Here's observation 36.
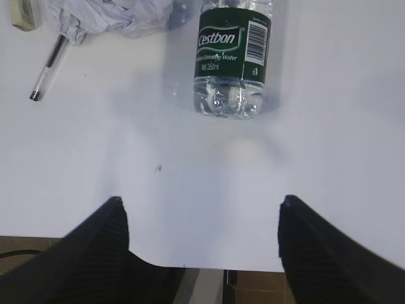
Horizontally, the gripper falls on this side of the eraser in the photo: right
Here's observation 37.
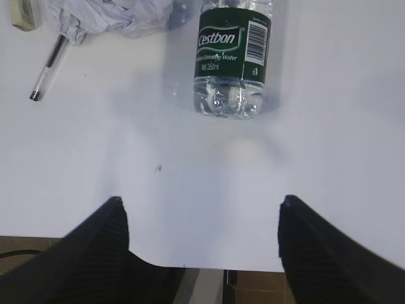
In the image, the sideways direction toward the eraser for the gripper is left.
